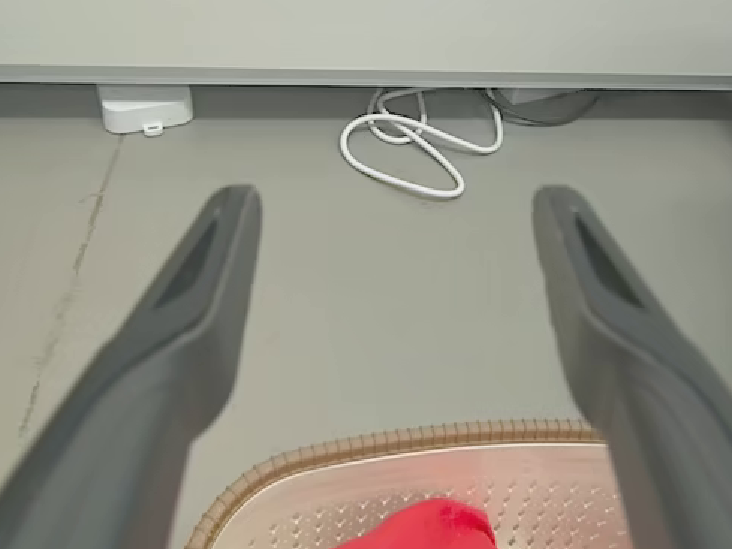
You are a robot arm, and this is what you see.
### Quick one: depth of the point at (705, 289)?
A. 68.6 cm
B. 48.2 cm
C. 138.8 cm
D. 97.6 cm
A

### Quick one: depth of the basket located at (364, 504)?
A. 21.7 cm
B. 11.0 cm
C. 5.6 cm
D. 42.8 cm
D

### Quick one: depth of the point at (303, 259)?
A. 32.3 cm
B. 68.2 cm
B

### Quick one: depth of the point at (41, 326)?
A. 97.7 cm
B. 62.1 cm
B

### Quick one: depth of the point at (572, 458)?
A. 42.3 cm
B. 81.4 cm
A

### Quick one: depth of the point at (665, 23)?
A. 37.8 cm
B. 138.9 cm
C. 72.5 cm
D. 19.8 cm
C

